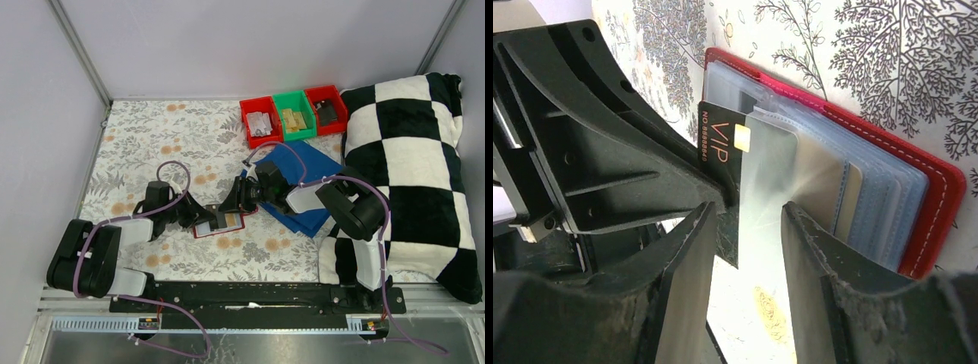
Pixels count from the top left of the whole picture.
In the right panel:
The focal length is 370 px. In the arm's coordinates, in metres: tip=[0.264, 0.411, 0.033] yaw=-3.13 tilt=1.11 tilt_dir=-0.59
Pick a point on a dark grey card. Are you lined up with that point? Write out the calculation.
Dark grey card: at (719, 144)
Spot straight below the gripper: (773, 200)
Error right in the picture: about -0.031 m
Error up in the picture: about 0.019 m
Picture right, in the arm's axes = (cos(yaw), sin(yaw)) = (cos(-3.13), sin(-3.13)) = (-1.000, -0.012)
Picture up, in the arm's axes = (-sin(yaw), cos(yaw)) = (0.012, -1.000)
Move = error right * picture right + error up * picture up = -0.031 * (-1.000, -0.012) + 0.019 * (0.012, -1.000) = (0.031, -0.019) m
New position = tip + move = (0.264, 0.411) + (0.031, -0.019) = (0.295, 0.392) m
Length of the move = sqrt(0.031^2 + (-0.019)^2) = 0.036 m
Lined up (within 0.02 m)? 0.036 >= 0.02, so no
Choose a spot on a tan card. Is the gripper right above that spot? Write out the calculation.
Tan card: at (837, 196)
Spot straight below the gripper: (773, 200)
Error right in the picture: about 0.034 m
Error up in the picture: about 0.015 m
Picture right, in the arm's axes = (cos(yaw), sin(yaw)) = (cos(-3.13), sin(-3.13)) = (-1.000, -0.012)
Picture up, in the arm's axes = (-sin(yaw), cos(yaw)) = (0.012, -1.000)
Move = error right * picture right + error up * picture up = 0.034 * (-1.000, -0.012) + 0.015 * (0.012, -1.000) = (-0.034, -0.015) m
New position = tip + move = (0.264, 0.411) + (-0.034, -0.015) = (0.230, 0.396) m
Length of the move = sqrt((-0.034)^2 + (-0.015)^2) = 0.037 m
Lined up (within 0.02 m)? 0.037 >= 0.02, so no
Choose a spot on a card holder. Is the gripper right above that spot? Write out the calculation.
Card holder: at (933, 201)
Spot straight below the gripper: (773, 200)
Error right in the picture: about 0.059 m
Error up in the picture: about 0.020 m
Picture right, in the arm's axes = (cos(yaw), sin(yaw)) = (cos(-3.13), sin(-3.13)) = (-1.000, -0.012)
Picture up, in the arm's axes = (-sin(yaw), cos(yaw)) = (0.012, -1.000)
Move = error right * picture right + error up * picture up = 0.059 * (-1.000, -0.012) + 0.020 * (0.012, -1.000) = (-0.059, -0.021) m
New position = tip + move = (0.264, 0.411) + (-0.059, -0.021) = (0.205, 0.390) m
Length of the move = sqrt((-0.059)^2 + (-0.021)^2) = 0.063 m
Lined up (within 0.02 m)? 0.063 >= 0.02, so no
